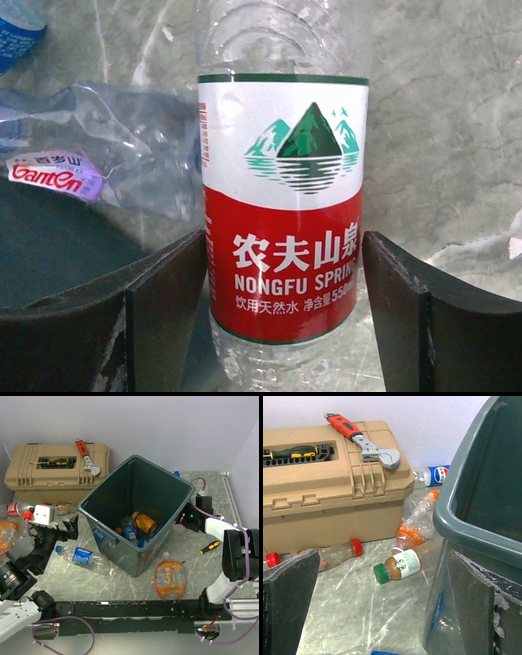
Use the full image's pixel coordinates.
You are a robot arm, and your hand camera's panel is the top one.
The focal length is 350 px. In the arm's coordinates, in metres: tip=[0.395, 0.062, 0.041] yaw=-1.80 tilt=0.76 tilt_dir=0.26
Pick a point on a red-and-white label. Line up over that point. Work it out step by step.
Red-and-white label: at (283, 204)
Spot straight below the gripper: (285, 239)
Gap right in the image ≈ 0.017 m
Gap up in the image ≈ 0.024 m
Image right, in the arm's axes = (cos(yaw), sin(yaw)) = (cos(-1.80), sin(-1.80)) = (-0.227, -0.974)
Image up, in the arm's axes = (-sin(yaw), cos(yaw)) = (0.974, -0.227)
Move = gap right * image right + gap up * image up = 0.017 * (-0.227, -0.974) + 0.024 * (0.974, -0.227) = (0.020, -0.022) m
New position = tip + move = (0.395, 0.062) + (0.020, -0.022) = (0.415, 0.040) m
Distance to move = sqrt(0.020^2 + (-0.022)^2) = 0.030 m
Lined up to begin with (within 0.02 m)? 0.030 >= 0.02, so no
